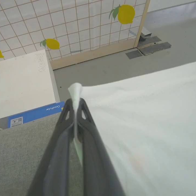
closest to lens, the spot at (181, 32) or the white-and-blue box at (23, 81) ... white-and-blue box at (23, 81)
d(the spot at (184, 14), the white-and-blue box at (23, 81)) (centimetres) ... 103.9
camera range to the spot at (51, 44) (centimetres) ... 53.2
